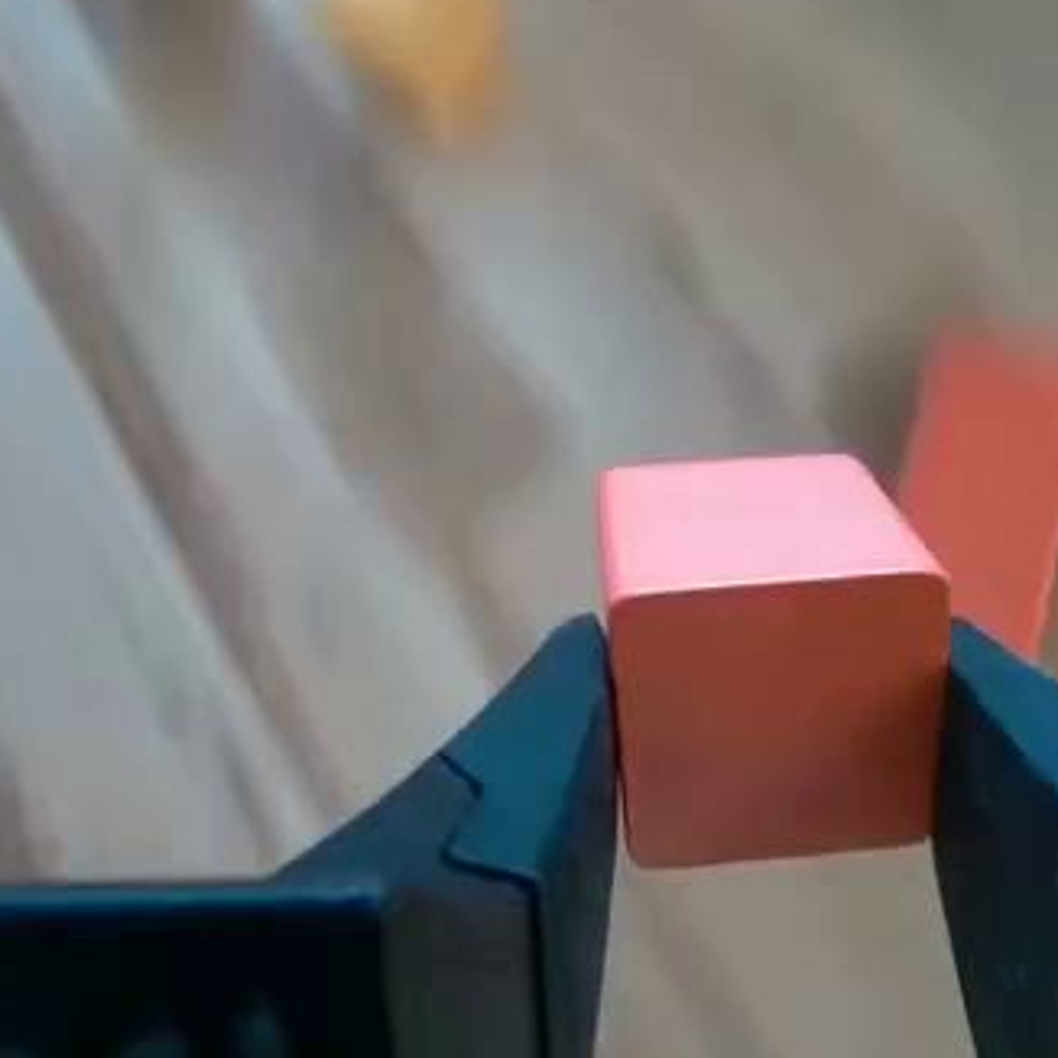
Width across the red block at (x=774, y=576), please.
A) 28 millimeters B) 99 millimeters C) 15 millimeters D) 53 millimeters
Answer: A
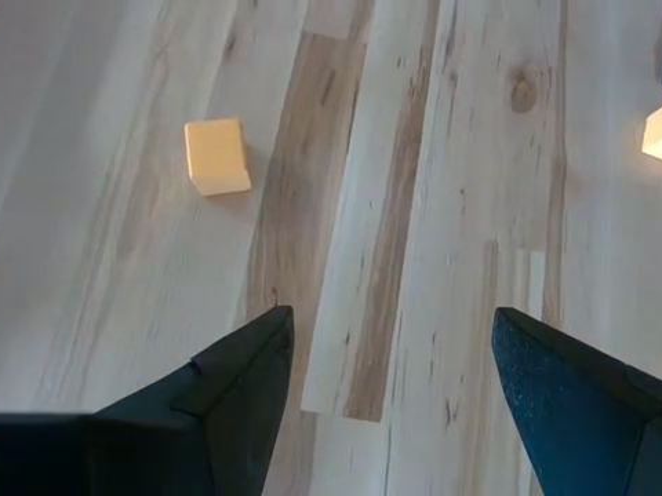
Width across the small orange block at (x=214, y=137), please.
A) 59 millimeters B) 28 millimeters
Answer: B
